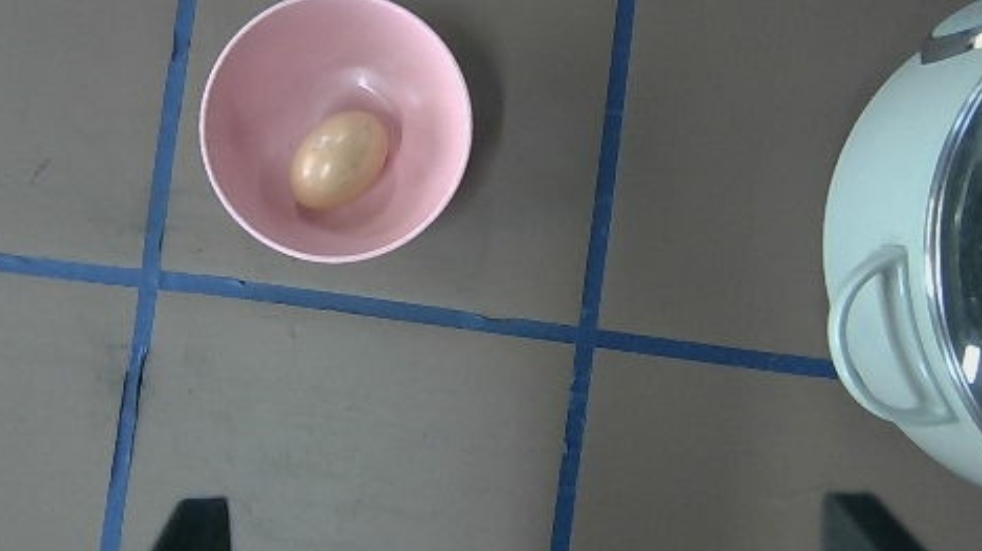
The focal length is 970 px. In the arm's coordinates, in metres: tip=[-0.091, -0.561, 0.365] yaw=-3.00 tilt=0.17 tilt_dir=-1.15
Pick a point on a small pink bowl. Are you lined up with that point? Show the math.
Small pink bowl: at (336, 51)
Spot straight below the gripper: (502, 318)
Error right in the image ≈ -0.087 m
Error up in the image ≈ 0.143 m
Image right, in the arm's axes = (cos(yaw), sin(yaw)) = (cos(-3.00), sin(-3.00)) = (-0.990, -0.141)
Image up, in the arm's axes = (-sin(yaw), cos(yaw)) = (0.141, -0.990)
Move = error right · image right + error up · image up = -0.087 · (-0.990, -0.141) + 0.143 · (0.141, -0.990) = (0.106, -0.129) m
New position = tip + move = (-0.091, -0.561) + (0.106, -0.129) = (0.015, -0.690) m
Distance to move = √(0.106² + (-0.129)²) = 0.167 m
Lined up (within 0.02 m)? 0.167 ≥ 0.02, so no
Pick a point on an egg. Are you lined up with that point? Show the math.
Egg: at (340, 158)
Spot straight below the gripper: (502, 318)
Error right in the image ≈ -0.084 m
Error up in the image ≈ 0.086 m
Image right, in the arm's axes = (cos(yaw), sin(yaw)) = (cos(-3.00), sin(-3.00)) = (-0.990, -0.141)
Image up, in the arm's axes = (-sin(yaw), cos(yaw)) = (0.141, -0.990)
Move = error right · image right + error up · image up = -0.084 · (-0.990, -0.141) + 0.086 · (0.141, -0.990) = (0.095, -0.073) m
New position = tip + move = (-0.091, -0.561) + (0.095, -0.073) = (0.004, -0.634) m
Distance to move = √(0.095² + (-0.073)²) = 0.120 m
Lined up (within 0.02 m)? 0.120 ≥ 0.02, so no
